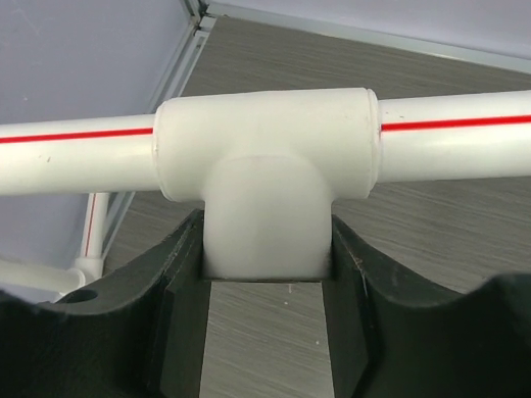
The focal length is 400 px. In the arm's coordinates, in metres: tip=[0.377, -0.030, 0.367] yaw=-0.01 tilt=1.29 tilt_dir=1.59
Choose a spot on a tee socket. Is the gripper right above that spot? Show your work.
Tee socket: at (267, 182)
Where the gripper would land: (265, 222)
Offset right in the picture ~ 0.006 m
Offset up in the picture ~ -0.002 m
Picture right, in the arm's axes = (cos(yaw), sin(yaw)) = (cos(-0.01), sin(-0.01)) = (1.000, -0.010)
Picture up, in the arm's axes = (-sin(yaw), cos(yaw)) = (0.010, 1.000)
Move = offset right * picture right + offset up * picture up = 0.006 * (1.000, -0.010) + (-0.002) * (0.010, 1.000) = (0.006, -0.002) m
Goal = tip + move = (0.377, -0.030) + (0.006, -0.002) = (0.383, -0.032) m
Length of the move = sqrt(0.006**2 + (-0.002)**2) = 0.006 m
Lined up (within 0.02 m)? 0.006 < 0.02, so yes
